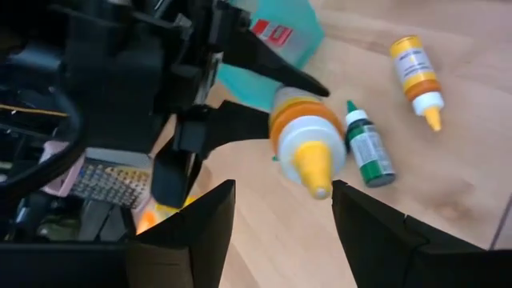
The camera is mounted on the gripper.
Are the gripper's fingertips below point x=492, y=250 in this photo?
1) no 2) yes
1)
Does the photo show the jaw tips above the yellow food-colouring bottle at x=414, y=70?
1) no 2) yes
1)
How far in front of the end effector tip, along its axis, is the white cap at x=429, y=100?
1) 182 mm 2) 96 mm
1)
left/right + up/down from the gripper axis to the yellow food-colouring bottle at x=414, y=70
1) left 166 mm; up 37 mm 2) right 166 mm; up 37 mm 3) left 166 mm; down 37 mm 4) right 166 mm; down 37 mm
2)
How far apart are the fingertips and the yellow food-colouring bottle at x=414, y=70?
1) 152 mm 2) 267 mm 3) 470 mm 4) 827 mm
2)
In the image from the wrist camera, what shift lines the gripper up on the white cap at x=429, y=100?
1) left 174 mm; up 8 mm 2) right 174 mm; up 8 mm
2)
